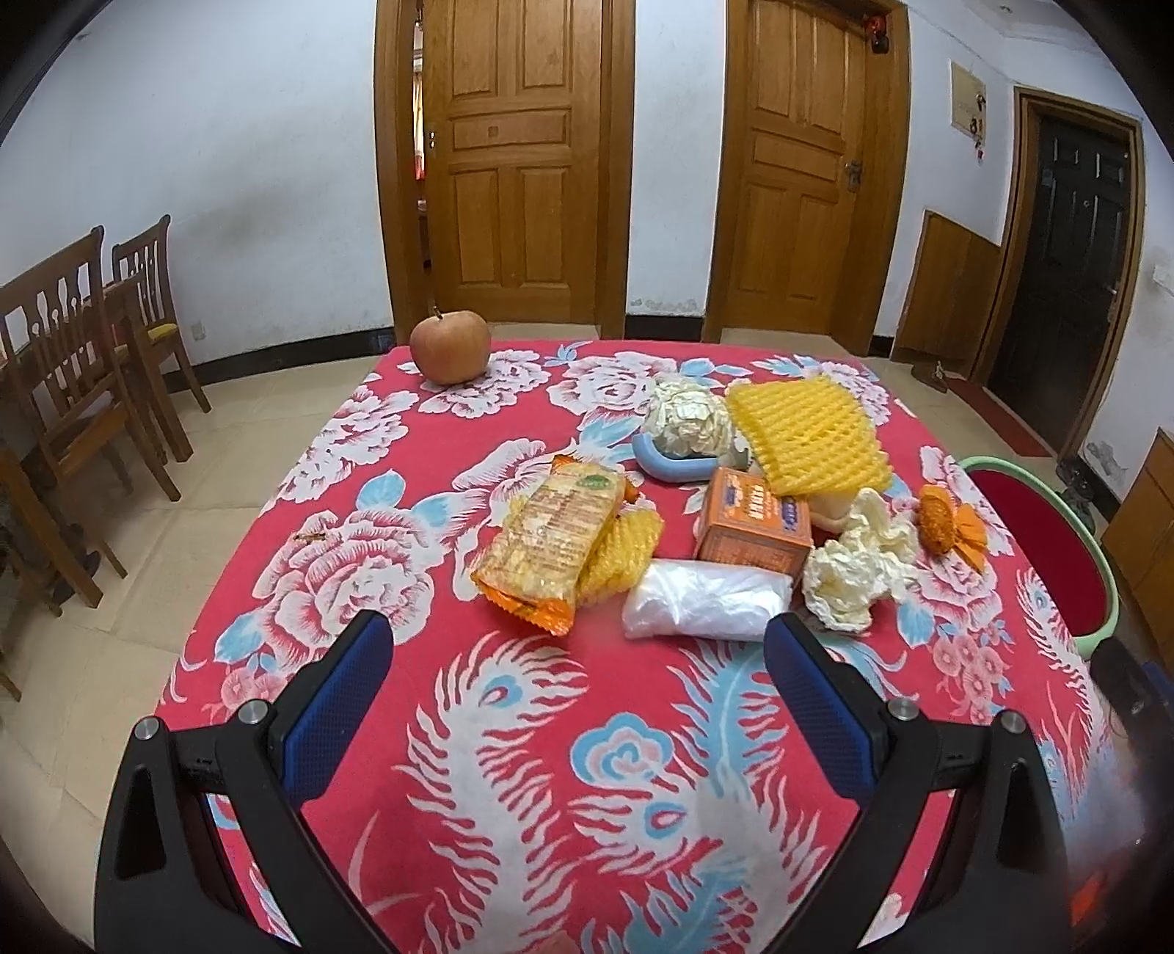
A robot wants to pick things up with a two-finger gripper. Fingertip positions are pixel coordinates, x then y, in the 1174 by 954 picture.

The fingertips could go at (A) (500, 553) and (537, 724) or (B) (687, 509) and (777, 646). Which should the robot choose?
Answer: B

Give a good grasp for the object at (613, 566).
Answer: [[691, 507], [779, 644]]

